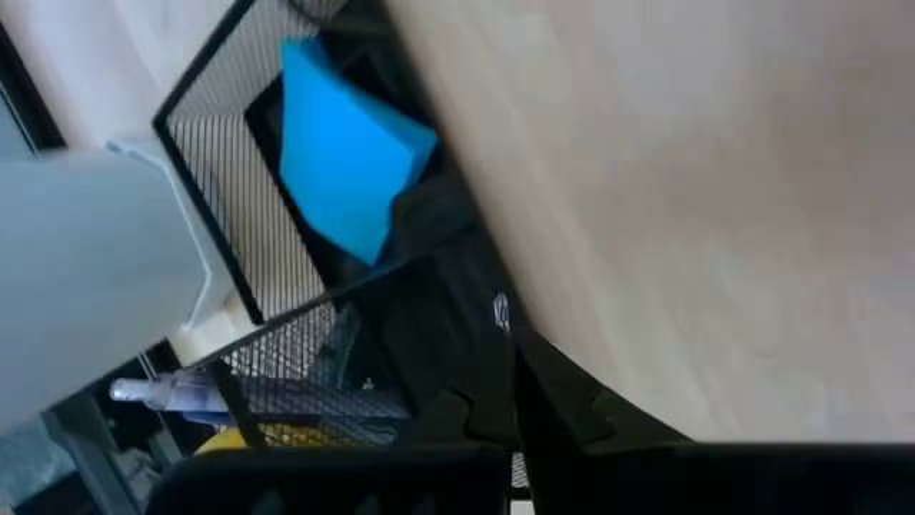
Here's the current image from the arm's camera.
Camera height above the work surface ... 16.4 cm
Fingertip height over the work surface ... 7.7 cm
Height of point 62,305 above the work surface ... 9.5 cm
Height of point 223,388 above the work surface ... 9.8 cm
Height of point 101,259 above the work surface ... 7.4 cm
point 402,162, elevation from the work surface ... 1.9 cm
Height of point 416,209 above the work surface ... 3.5 cm
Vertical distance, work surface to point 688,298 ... 0.0 cm
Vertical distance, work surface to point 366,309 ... 2.7 cm
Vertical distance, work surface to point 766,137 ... 0.0 cm
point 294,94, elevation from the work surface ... 2.2 cm
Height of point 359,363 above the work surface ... 4.0 cm
